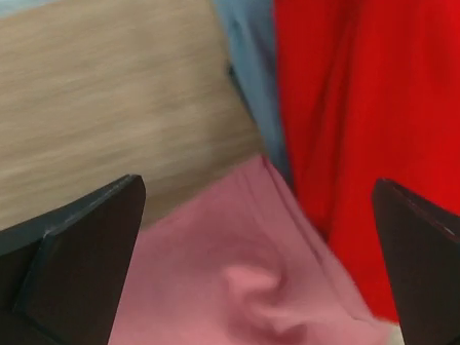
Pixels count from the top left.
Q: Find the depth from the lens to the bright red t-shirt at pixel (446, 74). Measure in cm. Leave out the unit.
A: 17.8
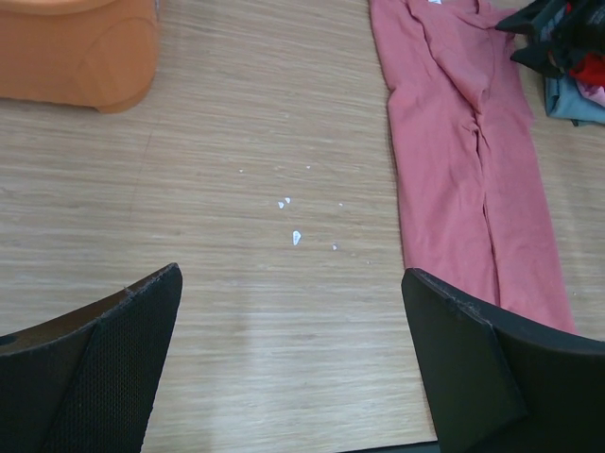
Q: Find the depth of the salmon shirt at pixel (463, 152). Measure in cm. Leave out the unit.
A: 51.3
